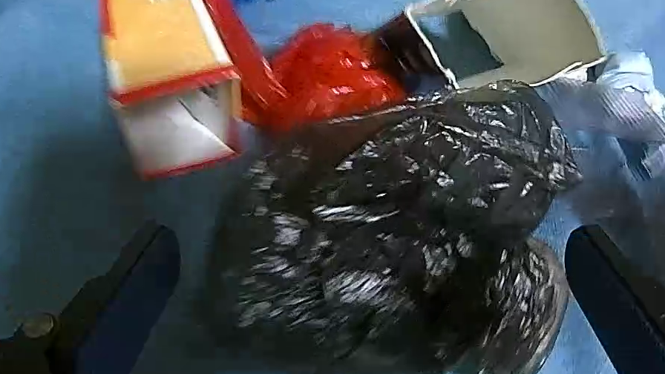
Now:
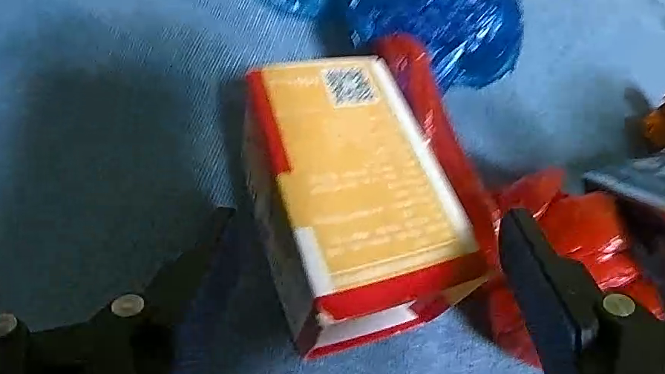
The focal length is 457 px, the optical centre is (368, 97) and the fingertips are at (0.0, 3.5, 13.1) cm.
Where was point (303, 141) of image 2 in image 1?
[126, 21]
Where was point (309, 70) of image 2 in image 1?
out of view
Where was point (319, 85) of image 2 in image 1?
out of view
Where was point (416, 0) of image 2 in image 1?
out of view
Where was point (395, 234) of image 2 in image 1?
[174, 60]
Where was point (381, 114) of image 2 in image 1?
[180, 1]
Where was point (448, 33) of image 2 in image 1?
out of view
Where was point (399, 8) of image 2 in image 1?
out of view
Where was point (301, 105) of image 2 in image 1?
[128, 2]
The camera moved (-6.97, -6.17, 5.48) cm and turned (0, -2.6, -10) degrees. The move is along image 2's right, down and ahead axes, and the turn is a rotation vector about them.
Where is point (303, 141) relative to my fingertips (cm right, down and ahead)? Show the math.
In image 1: (126, 21)
Lens distortion: too large to triangulate
Depth ≈ 12.4 cm
Right of the camera = (x - centre x) * depth / focal length = (303 - 368) * 12.4 / 457 = -1.8 cm
Down from the camera = (y - centre y) * depth / focal length = (141 - 97) * 12.4 / 457 = 1.2 cm
Offset = (right, down, depth) - fingertips = (-1.8, 1.2, 12.4) - (0.0, 3.5, 13.1) = (-1.8, -2.3, -0.7) cm
Between the fingers? no
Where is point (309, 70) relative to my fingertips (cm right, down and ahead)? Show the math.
In image 1: out of view, so can't triangulate
Depth ≈ 14.3 cm
Right of the camera = (x - centre x) * depth / focal length = (309 - 368) * 14.3 / 457 = -1.8 cm
Down from the camera = (y - centre y) * depth / focal length = (70 - 97) * 14.3 / 457 = -0.8 cm
Offset = (right, down, depth) - fingertips = (-1.8, -0.8, 14.3) - (0.0, 3.5, 13.1) = (-1.8, -4.3, 1.2) cm
Between the fingers? no
